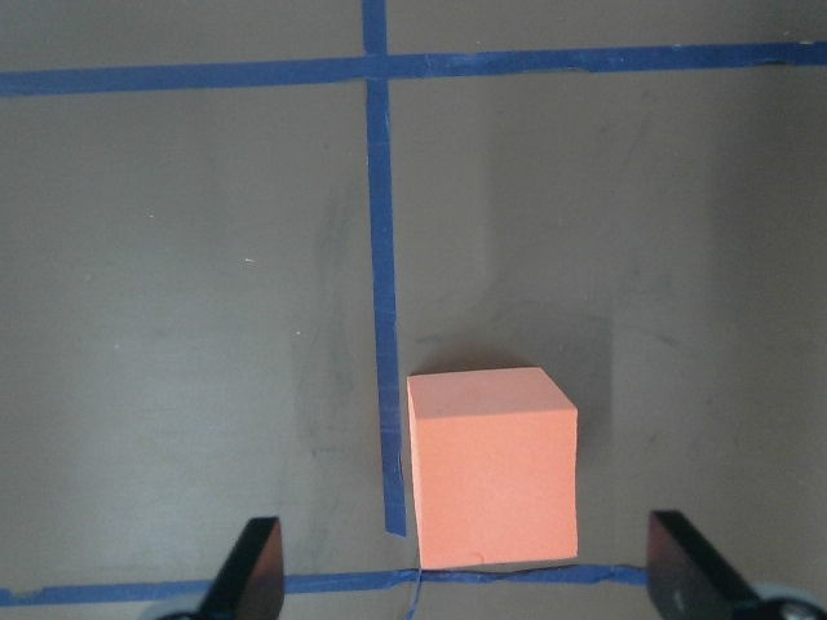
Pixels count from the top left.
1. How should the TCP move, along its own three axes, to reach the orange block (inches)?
The gripper-frame move from the fingertips to the orange block is 0.6in to the right, 0.3in up and 2.5in forward.
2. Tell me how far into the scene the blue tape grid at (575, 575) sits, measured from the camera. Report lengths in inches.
Seen from the camera, the blue tape grid at (575, 575) lies at a depth of 11.8in.
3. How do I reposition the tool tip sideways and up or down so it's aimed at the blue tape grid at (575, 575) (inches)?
The in-plane displacement between the gripper axis and the blue tape grid at (575, 575) amounts to 2.6in to the right and 3.4in down.
